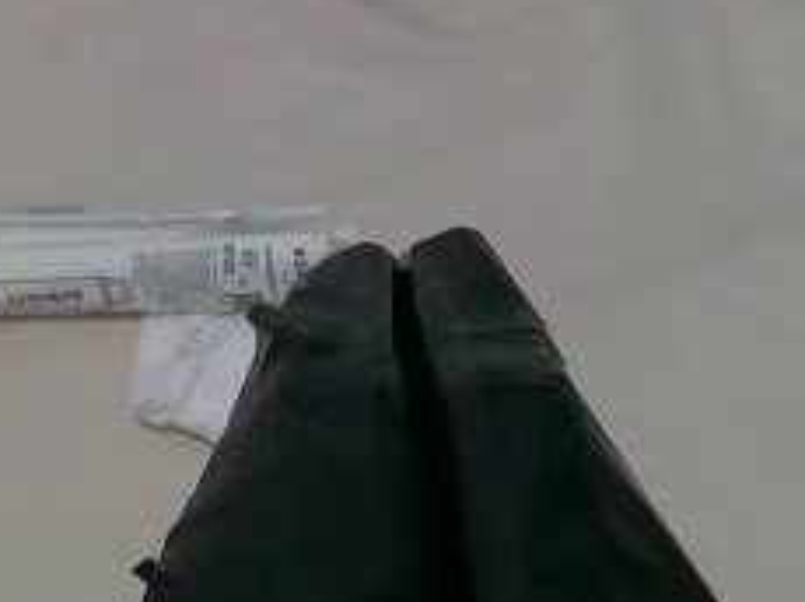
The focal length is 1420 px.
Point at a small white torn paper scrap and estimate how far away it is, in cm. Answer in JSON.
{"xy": [194, 358], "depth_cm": 38.3}
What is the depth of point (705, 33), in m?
0.432
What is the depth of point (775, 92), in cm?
41.6
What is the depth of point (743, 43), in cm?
42.8
